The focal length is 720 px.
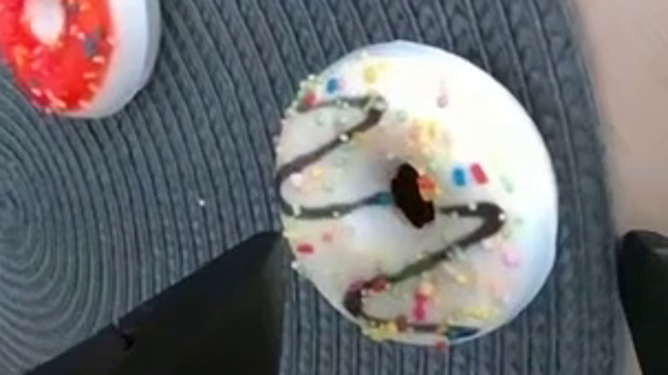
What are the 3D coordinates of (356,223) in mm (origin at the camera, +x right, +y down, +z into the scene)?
(4, 5, 110)

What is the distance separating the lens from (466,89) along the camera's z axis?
0.098 m

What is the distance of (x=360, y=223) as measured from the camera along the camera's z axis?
0.110 m

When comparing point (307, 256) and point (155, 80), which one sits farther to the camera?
point (155, 80)

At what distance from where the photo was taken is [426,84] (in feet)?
0.324

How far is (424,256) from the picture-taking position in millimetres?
105

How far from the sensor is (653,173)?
10.1cm

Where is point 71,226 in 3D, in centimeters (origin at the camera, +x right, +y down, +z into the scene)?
(-7.0, 1.0, 20.3)

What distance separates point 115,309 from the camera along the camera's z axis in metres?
0.201

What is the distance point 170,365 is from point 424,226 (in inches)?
1.85

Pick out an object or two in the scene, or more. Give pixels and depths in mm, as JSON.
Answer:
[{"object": "cream donut", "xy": [417, 193], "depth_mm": 107}]

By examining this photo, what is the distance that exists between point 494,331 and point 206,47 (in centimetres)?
8.2

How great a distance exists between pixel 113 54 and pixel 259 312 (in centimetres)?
7.7

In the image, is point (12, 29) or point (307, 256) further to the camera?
point (12, 29)

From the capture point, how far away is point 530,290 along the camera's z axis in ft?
0.335

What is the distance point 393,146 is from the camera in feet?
0.334

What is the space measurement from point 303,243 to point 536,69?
45 millimetres

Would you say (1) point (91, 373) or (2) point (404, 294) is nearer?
(1) point (91, 373)
